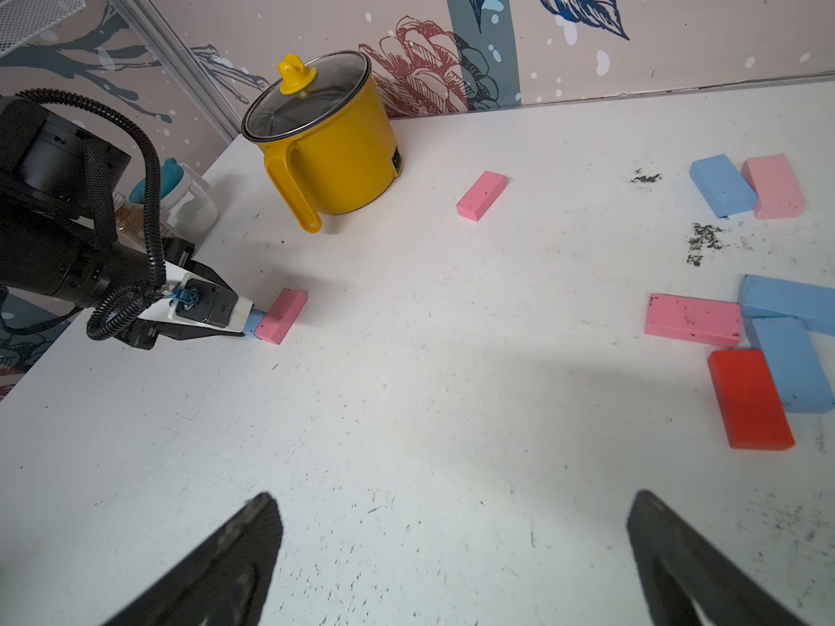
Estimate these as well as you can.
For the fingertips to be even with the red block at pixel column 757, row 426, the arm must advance 10.8 cm.
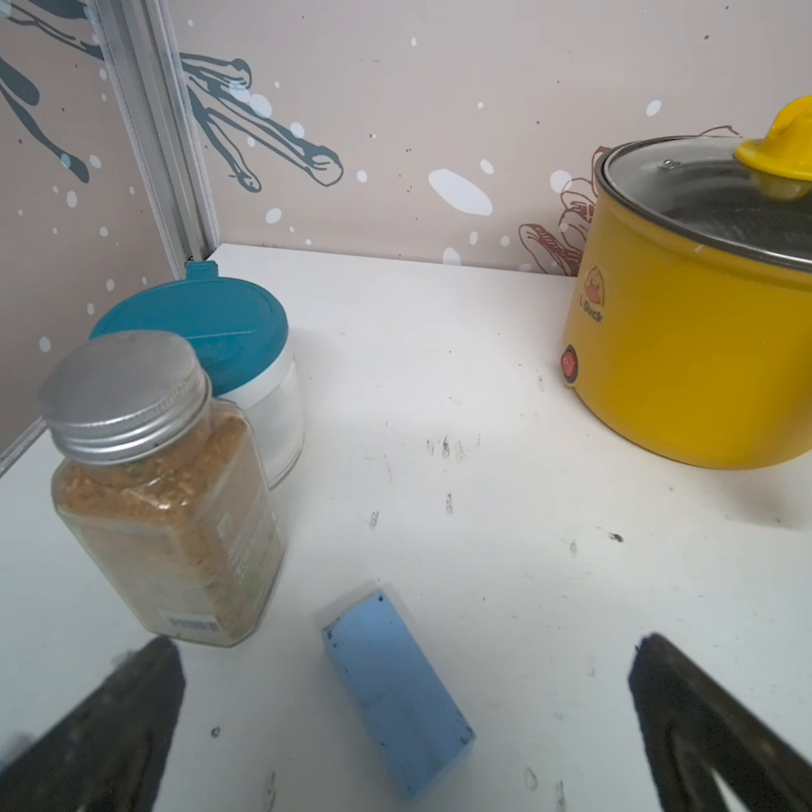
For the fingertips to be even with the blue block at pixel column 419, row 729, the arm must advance 2.9 cm.
